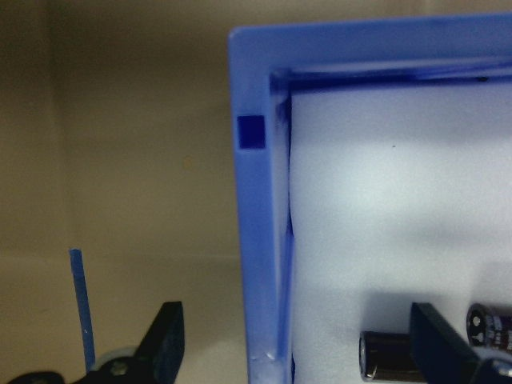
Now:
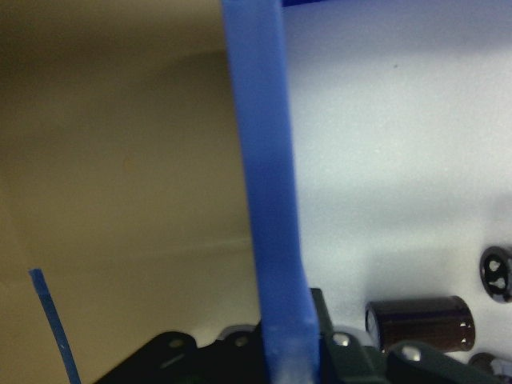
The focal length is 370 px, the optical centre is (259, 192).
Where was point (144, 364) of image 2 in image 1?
on the gripper
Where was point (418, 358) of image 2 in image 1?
on the gripper
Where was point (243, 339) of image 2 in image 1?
on the gripper
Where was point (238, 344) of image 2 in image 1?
on the gripper
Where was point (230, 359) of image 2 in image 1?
on the gripper
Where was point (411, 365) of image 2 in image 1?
on the gripper
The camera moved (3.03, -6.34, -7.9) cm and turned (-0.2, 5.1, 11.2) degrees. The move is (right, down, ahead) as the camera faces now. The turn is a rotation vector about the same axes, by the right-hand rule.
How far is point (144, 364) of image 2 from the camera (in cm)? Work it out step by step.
Match in image 1: it moves with the camera, so can't triangulate
Depth ≈ 10.2 cm
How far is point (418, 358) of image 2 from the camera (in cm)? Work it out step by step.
Match in image 1: it moves with the camera, so can't triangulate
Depth ≈ 10.2 cm
